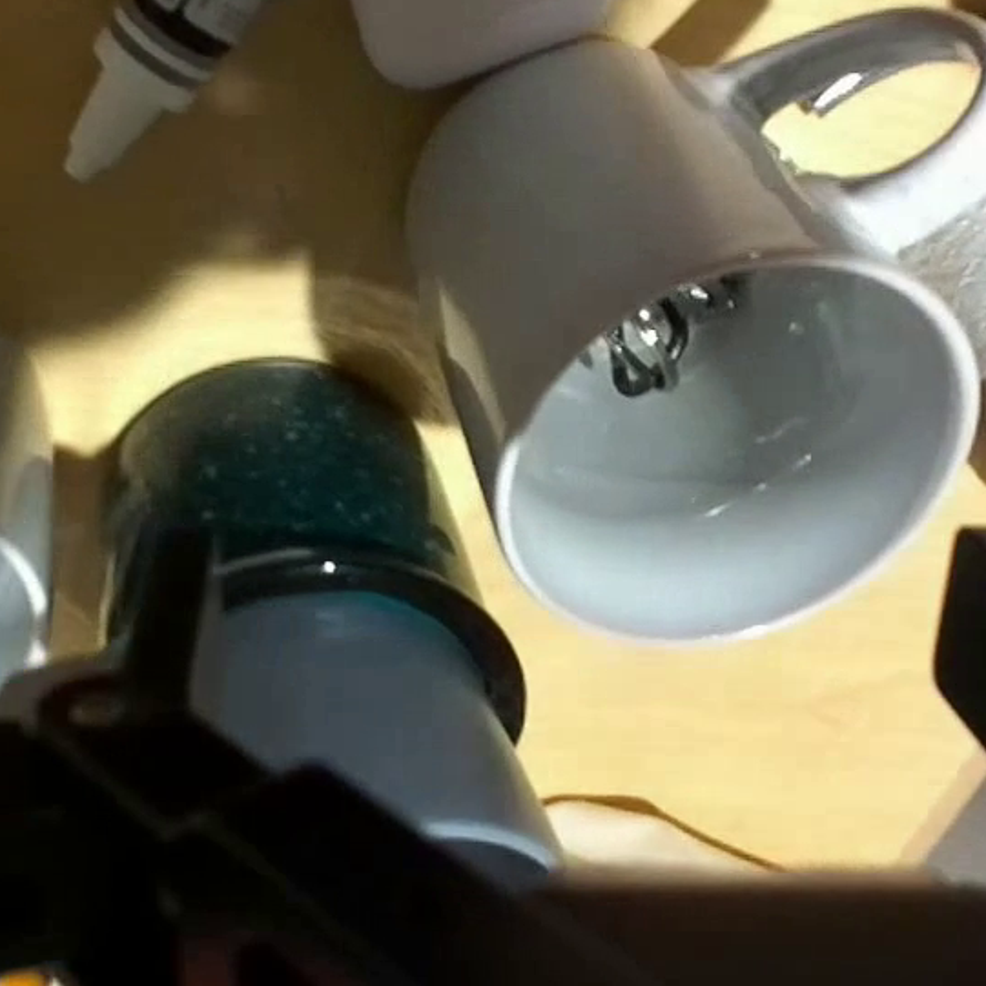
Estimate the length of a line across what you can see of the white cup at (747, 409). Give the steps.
Physical size ≈ 12.2 cm
Edge pixels: (714, 67), (769, 628)
Size in the image = √((769 − 714)² + (628 − 67)²) = 564 px
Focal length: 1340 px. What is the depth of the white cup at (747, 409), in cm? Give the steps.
Depth = focal length × physical size / size in the image = 1340 × 12.2 / 564 = 29.0 cm
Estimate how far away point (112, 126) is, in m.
0.296
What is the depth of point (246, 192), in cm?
32.9
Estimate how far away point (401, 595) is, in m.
0.293
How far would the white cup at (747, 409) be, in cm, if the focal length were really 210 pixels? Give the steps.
Depth = focal length × physical size / size in the image = 210 × 12.2 / 564 = 4.5 cm
